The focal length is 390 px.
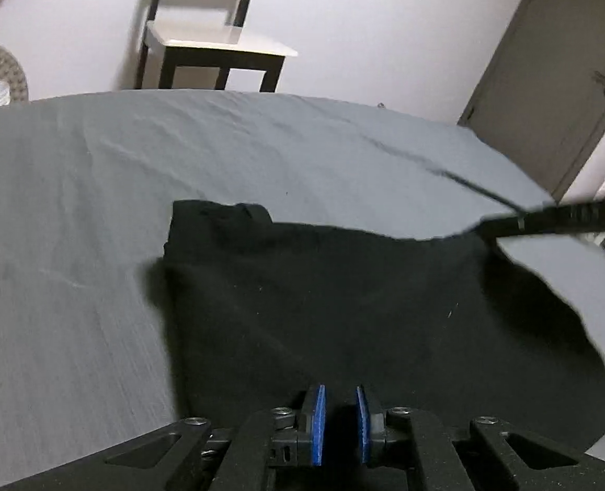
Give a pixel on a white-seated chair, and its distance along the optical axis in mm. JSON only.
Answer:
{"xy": [217, 42], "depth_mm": 999}

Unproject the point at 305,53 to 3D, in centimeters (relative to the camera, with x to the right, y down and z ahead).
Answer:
(-0.4, -89.0, 165.0)

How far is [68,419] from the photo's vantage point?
0.131 m

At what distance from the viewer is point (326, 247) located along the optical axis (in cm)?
22.3

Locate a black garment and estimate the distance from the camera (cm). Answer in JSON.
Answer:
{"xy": [368, 303], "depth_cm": 20.2}

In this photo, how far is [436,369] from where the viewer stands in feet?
0.569

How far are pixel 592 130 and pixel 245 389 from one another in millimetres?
2341

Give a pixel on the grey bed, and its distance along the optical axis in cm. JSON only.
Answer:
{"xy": [54, 198], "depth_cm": 22.7}

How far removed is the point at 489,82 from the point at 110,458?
275.4cm

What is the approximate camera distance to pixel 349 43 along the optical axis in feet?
5.610

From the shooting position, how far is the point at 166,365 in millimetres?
167

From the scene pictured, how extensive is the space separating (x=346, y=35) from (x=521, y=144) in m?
1.244

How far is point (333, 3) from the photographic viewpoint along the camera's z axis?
151.5 cm

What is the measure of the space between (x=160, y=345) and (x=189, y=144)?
204mm

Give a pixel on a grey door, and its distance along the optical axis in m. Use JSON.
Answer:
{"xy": [577, 68], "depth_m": 1.717}

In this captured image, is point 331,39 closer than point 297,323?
No

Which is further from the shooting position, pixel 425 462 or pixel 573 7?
pixel 573 7

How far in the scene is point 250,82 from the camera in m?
1.618

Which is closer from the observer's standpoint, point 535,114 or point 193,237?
point 193,237

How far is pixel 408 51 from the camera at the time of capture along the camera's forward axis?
1891mm

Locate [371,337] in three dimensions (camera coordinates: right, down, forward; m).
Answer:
(0.033, 0.044, 0.183)
